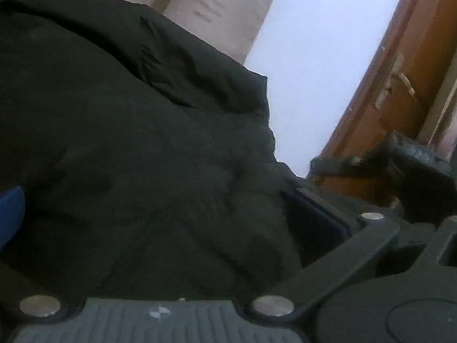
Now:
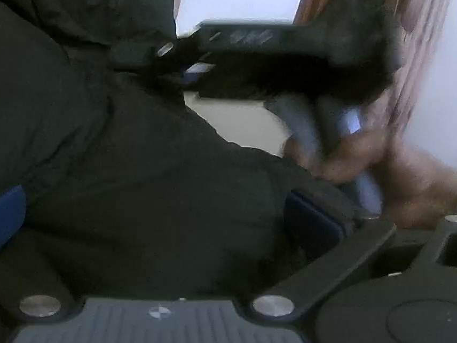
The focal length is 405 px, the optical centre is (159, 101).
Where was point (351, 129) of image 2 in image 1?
hidden
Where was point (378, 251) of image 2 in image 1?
on the gripper
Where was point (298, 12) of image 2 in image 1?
[337, 127]
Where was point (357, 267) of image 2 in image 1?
on the gripper
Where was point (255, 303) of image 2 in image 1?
on the gripper
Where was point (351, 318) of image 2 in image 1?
on the gripper
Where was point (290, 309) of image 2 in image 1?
on the gripper
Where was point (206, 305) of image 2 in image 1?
on the gripper
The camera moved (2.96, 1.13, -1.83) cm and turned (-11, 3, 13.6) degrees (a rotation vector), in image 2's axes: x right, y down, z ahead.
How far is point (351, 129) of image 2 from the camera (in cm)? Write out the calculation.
In image 1: hidden, so can't triangulate
Estimated depth ≈ 23.3 cm
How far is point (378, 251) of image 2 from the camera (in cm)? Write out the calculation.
In image 1: it moves with the camera, so can't triangulate
Estimated depth ≈ 7.8 cm
